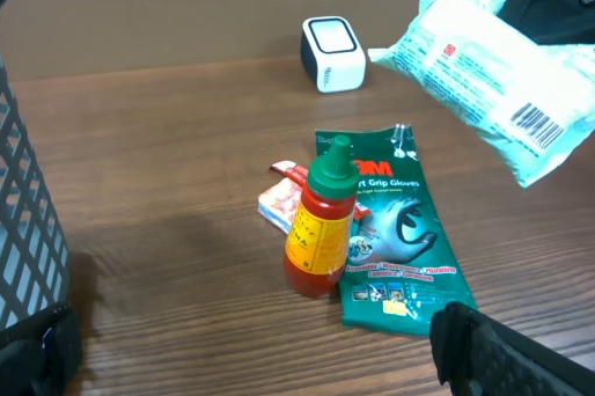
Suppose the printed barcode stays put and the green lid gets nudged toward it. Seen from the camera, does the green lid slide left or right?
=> Right
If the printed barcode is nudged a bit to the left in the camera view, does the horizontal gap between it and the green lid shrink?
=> Yes
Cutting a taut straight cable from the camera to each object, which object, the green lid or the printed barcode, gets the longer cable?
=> The green lid
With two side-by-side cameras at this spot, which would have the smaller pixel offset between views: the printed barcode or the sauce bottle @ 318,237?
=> The sauce bottle
